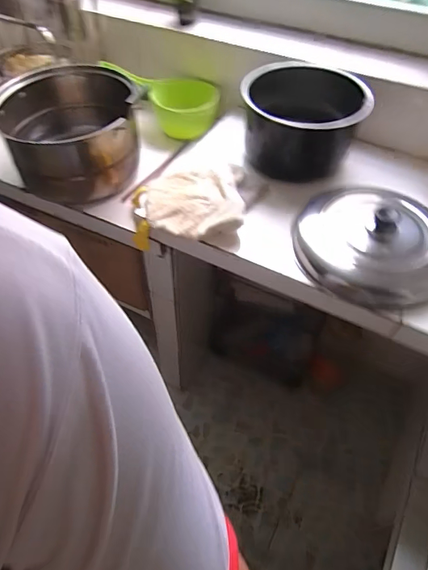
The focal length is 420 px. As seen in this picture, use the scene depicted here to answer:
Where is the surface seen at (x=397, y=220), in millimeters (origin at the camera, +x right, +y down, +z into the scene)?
(296, -103, 696)

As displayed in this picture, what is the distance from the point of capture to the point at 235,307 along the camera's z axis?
1.45 m

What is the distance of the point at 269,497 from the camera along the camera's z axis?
120.3 cm

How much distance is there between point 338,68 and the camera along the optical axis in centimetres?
88.6

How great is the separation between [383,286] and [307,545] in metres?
0.89

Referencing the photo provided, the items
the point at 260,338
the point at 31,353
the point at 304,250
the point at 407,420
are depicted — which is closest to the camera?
the point at 31,353

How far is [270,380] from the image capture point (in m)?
1.47

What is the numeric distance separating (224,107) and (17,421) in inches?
41.93

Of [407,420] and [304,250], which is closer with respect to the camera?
[304,250]

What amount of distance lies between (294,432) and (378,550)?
37.4cm

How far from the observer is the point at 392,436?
1307 mm

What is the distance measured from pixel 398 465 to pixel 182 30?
1314mm

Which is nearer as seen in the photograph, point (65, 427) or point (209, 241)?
point (65, 427)

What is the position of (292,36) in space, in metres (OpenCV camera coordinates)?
(0.170, -0.547, 0.956)

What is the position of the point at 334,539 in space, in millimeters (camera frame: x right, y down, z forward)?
(336, 720, 1163)

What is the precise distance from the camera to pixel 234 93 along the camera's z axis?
3.388 ft

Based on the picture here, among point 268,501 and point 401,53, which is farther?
point 268,501

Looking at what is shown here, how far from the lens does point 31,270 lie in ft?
0.42

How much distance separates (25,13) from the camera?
3.477 ft

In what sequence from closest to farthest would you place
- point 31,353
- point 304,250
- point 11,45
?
point 31,353, point 304,250, point 11,45

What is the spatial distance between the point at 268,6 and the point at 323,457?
1241mm

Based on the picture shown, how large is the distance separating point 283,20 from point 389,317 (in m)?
0.74

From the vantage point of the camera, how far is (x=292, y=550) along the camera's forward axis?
116.8 cm
